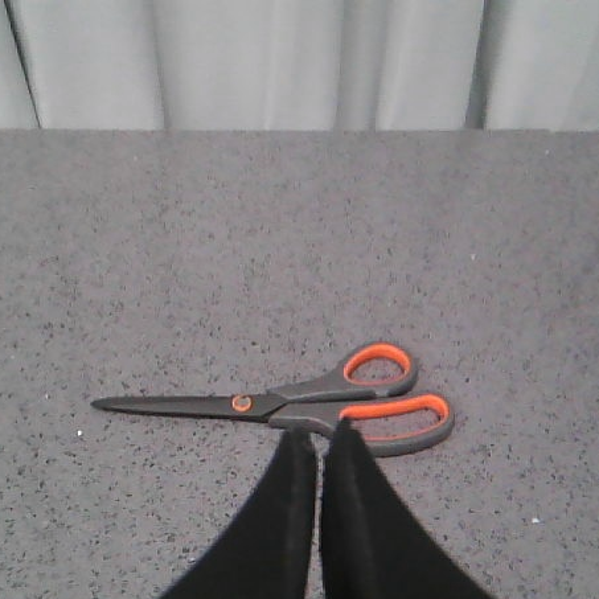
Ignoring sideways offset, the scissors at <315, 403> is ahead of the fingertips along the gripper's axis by 22.4 centimeters.
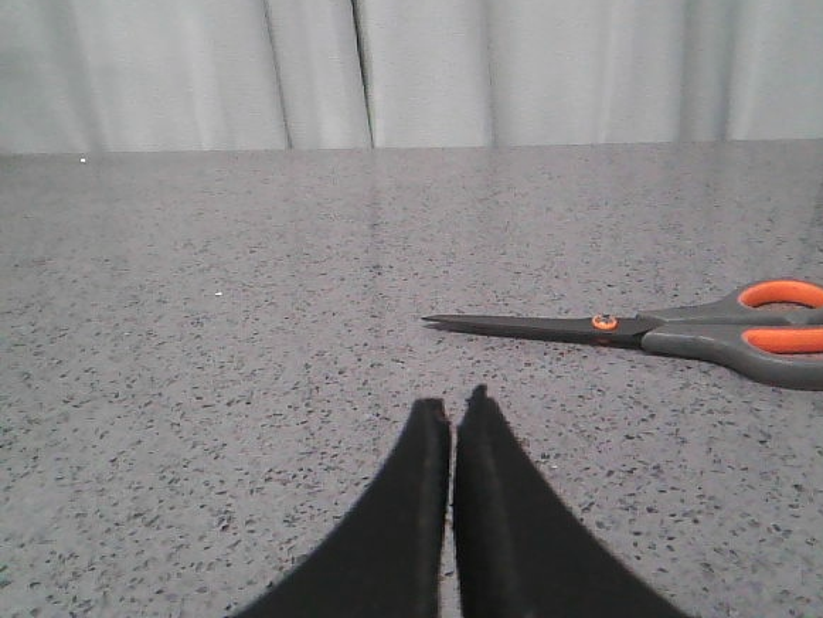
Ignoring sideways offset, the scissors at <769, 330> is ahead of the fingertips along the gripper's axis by 16.2 centimeters.
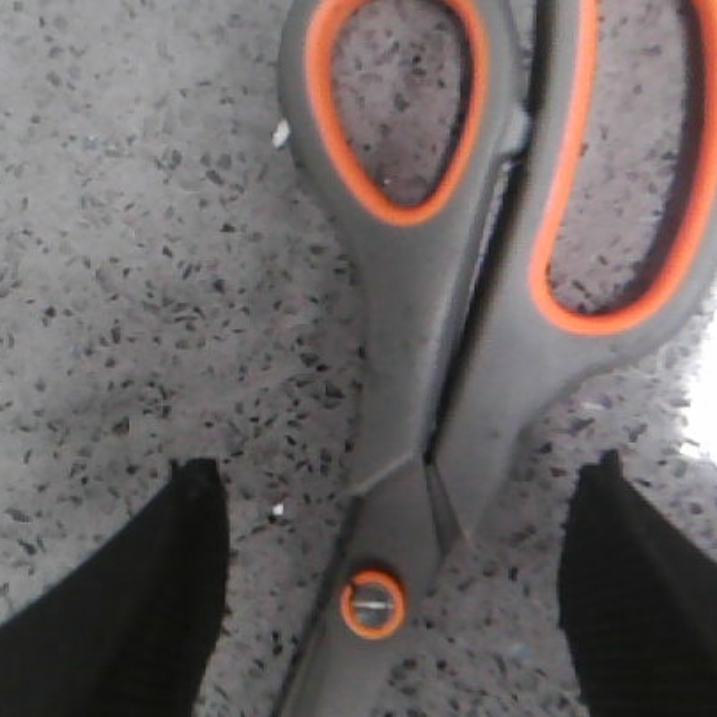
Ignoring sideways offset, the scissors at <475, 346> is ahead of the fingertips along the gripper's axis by 3.1 centimeters.
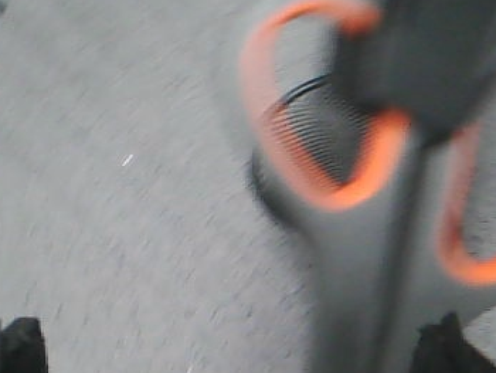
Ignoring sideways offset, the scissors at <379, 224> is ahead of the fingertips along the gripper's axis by 4.0 centimeters.
